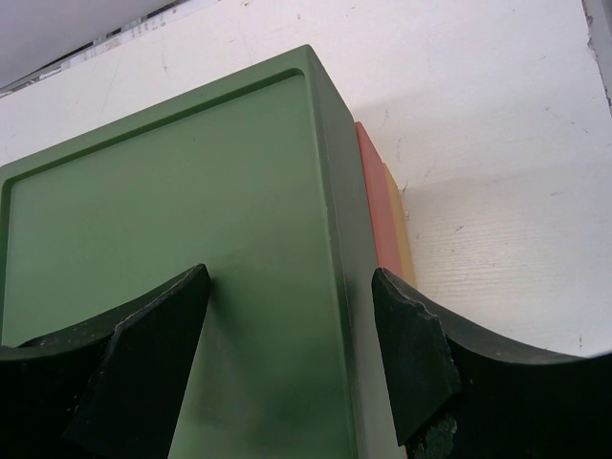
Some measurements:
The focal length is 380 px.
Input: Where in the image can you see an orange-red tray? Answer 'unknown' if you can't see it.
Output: (375, 191)
